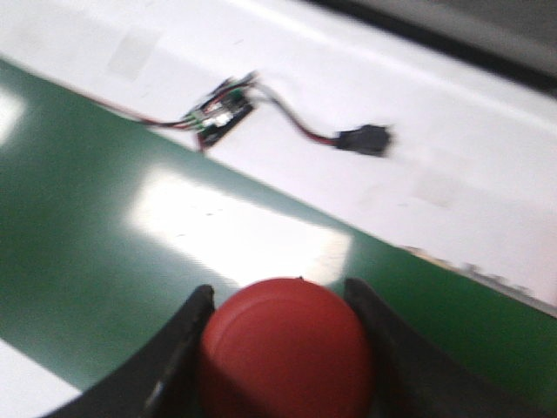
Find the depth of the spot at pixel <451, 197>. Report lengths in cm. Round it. 30 cm
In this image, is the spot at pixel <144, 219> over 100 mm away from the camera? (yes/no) yes
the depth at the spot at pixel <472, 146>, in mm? 309 mm
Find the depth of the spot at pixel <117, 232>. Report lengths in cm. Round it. 26 cm
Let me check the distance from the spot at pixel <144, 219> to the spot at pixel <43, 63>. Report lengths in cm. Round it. 21 cm
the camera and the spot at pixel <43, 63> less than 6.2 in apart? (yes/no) no
